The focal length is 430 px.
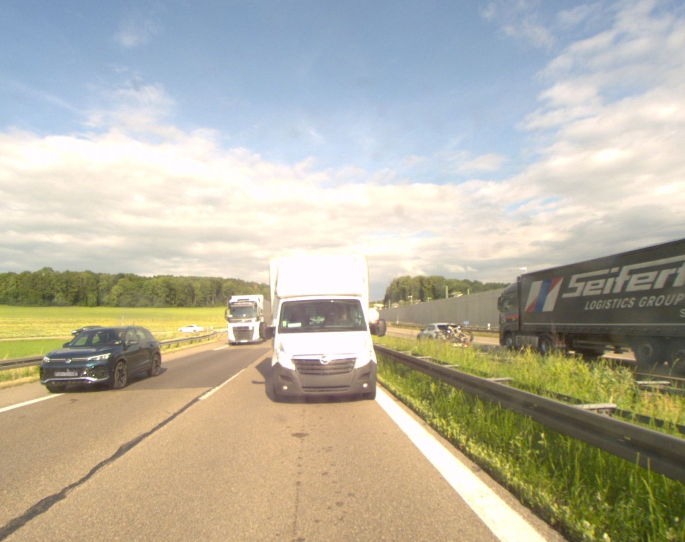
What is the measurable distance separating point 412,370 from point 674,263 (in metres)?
9.37

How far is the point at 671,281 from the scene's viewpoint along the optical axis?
13701 millimetres

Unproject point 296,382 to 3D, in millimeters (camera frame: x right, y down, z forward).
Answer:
(-870, 1979, 7456)

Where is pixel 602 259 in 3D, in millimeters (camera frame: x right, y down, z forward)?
(9276, -314, 16837)

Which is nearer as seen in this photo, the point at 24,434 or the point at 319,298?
the point at 24,434

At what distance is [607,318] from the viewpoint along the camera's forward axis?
1639 cm

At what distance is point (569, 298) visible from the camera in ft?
61.3

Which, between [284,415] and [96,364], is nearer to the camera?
[284,415]

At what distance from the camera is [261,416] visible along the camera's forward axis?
7.43m

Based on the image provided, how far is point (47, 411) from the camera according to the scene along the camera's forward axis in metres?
8.24

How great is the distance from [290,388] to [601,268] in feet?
46.4

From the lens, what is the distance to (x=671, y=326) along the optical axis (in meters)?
13.5

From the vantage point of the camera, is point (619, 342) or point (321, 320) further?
point (619, 342)

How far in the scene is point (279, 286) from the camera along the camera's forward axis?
916 cm

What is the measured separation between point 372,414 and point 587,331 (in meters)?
13.2

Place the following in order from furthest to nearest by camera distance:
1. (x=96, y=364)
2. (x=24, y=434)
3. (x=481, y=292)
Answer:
1. (x=481, y=292)
2. (x=96, y=364)
3. (x=24, y=434)

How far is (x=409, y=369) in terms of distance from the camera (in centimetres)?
1011

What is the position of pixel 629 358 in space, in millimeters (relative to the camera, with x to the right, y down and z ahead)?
(11111, 3545, 17769)

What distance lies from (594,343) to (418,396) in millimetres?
12417

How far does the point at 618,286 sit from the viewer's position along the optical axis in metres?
15.9

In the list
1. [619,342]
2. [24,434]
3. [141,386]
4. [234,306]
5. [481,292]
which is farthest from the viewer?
[481,292]

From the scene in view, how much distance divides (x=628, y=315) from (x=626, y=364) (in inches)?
125

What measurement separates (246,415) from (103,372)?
14.9 ft
